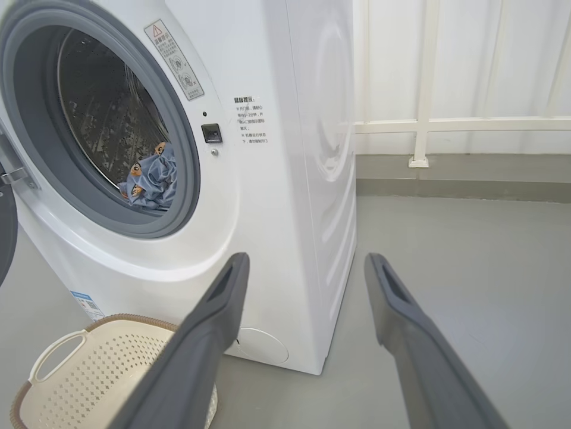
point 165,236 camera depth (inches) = 19
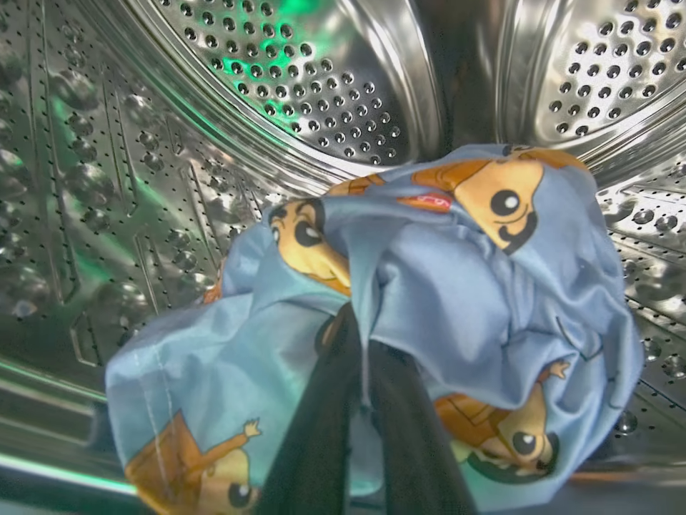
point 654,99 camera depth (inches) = 9
